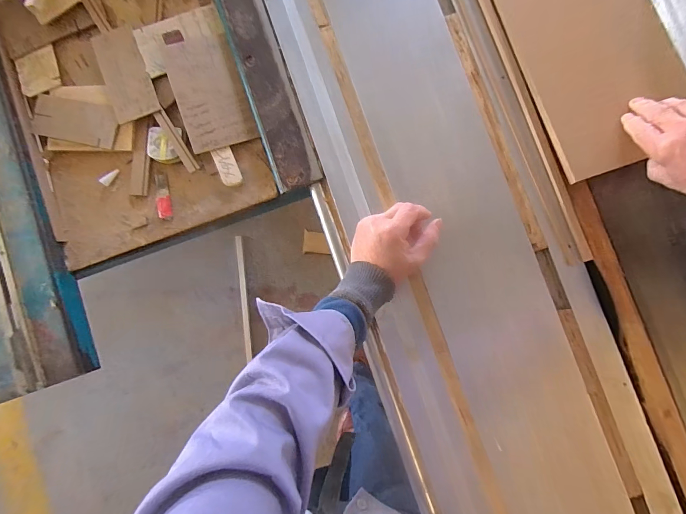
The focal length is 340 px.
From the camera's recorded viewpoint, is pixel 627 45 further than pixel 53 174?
No

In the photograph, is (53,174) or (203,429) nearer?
(203,429)

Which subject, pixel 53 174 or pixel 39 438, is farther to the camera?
pixel 39 438

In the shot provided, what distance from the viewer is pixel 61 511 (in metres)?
1.272

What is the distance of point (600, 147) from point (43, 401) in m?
1.750

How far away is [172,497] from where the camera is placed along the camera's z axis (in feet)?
0.829

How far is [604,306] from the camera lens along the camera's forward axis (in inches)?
17.22

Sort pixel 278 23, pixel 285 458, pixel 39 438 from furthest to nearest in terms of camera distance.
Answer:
1. pixel 39 438
2. pixel 278 23
3. pixel 285 458

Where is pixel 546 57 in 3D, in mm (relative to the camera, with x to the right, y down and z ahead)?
(271, -265, 434)

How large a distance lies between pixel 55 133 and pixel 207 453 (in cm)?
58.8

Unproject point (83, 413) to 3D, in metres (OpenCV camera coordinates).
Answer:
(-0.982, 0.594, 1.319)

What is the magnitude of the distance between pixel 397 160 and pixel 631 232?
0.331 m

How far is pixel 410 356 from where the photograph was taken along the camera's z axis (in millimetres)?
466

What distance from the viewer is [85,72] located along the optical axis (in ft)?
1.838

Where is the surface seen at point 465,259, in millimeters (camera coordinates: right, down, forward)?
(174, 3, 469)

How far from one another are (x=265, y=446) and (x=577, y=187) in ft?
1.562

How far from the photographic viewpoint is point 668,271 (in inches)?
17.16

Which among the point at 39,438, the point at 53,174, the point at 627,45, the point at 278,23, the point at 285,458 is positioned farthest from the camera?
the point at 39,438

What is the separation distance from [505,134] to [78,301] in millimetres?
691

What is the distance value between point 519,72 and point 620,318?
358 mm

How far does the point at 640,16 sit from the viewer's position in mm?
402

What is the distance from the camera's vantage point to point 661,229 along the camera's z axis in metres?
0.436

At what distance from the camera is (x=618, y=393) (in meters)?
0.436
